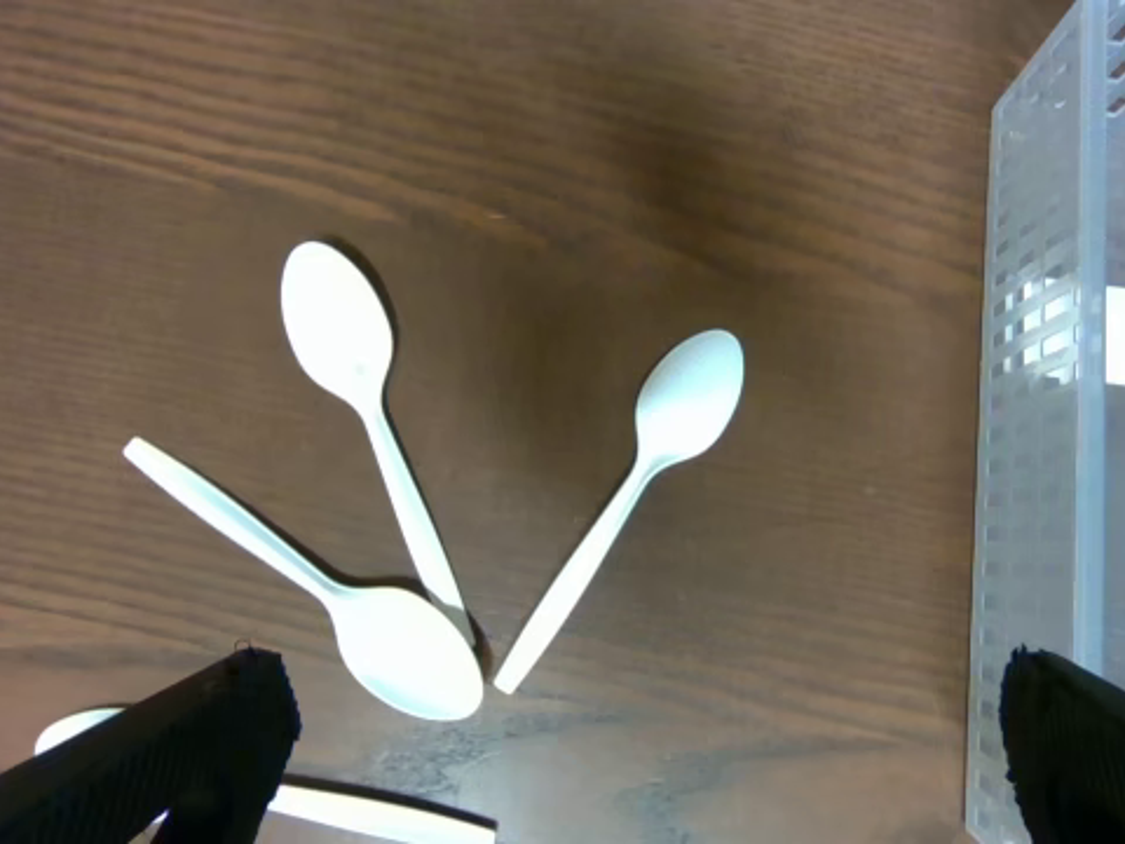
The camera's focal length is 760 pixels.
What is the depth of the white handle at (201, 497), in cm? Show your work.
Physical size ≈ 10.0 cm
Opposite edges: (127, 443), (333, 594)
Size in the image = sqrt((333 - 127)^2 + (594 - 443)^2) = 255 px
Depth = focal length * physical size / size in the image = 760 * 10.0 / 255 = 29.8 cm
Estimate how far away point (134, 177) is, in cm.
31.0
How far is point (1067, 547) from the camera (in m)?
0.244
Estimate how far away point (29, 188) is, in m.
0.305
